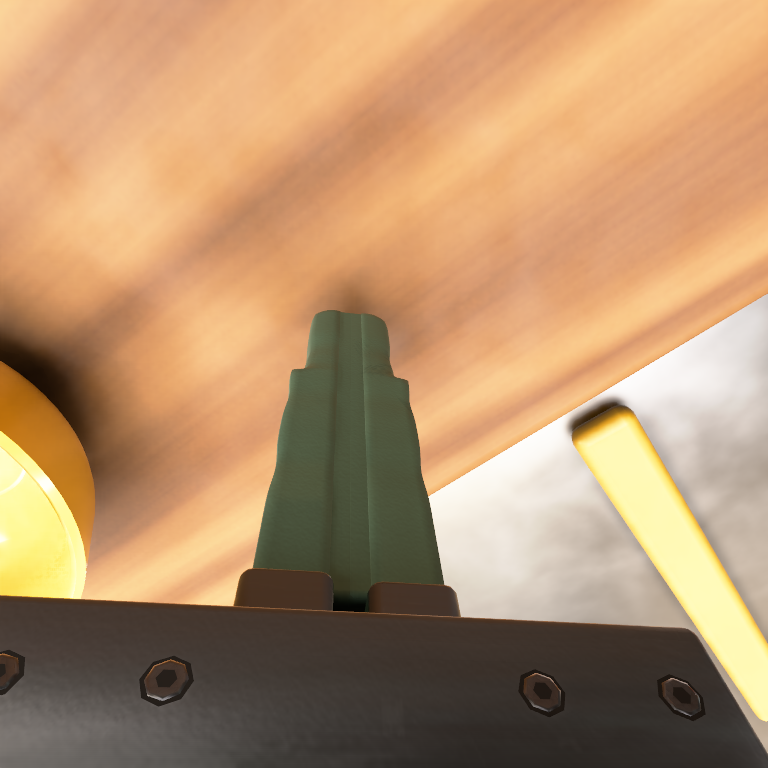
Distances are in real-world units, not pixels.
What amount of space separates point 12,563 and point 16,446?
3.44 inches

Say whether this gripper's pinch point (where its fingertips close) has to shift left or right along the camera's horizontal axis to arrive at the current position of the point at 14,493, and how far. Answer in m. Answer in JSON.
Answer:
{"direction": "left", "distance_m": 0.119}

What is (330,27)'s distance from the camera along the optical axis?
0.458 feet

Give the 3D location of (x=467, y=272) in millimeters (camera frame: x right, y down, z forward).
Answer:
(26, -35, 174)

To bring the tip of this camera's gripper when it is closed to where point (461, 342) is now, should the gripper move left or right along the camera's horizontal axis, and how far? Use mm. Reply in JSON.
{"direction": "right", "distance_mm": 37}

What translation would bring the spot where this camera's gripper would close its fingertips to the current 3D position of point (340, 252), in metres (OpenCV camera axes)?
(-0.002, -0.026, 0.001)

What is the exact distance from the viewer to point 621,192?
6.46 inches

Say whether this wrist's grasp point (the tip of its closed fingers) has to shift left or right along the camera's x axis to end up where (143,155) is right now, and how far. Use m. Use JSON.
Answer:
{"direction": "left", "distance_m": 0.055}

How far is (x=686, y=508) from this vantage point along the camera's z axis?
0.257 m

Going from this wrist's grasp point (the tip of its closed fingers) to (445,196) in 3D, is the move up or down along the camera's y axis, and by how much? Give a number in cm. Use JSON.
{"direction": "up", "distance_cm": 4.1}

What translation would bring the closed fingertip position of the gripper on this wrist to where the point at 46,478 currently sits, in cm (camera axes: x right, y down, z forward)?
(-7.5, 3.8, -2.5)

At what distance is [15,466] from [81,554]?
59mm

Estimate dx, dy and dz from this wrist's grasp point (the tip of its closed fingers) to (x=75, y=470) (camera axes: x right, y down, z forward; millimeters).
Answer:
(-77, 39, -8)

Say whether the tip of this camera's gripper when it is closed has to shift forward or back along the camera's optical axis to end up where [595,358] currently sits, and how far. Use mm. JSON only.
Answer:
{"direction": "forward", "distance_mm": 24}

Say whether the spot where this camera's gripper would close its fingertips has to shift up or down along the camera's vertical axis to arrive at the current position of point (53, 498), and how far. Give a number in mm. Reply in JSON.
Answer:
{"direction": "down", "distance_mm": 43}

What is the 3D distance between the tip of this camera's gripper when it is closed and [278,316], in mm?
26

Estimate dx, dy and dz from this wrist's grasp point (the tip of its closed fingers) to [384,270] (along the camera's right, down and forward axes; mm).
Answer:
(11, -21, 5)

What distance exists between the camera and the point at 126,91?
0.473ft

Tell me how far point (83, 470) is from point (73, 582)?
3.2 centimetres

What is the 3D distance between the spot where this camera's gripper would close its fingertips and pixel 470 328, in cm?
4.3
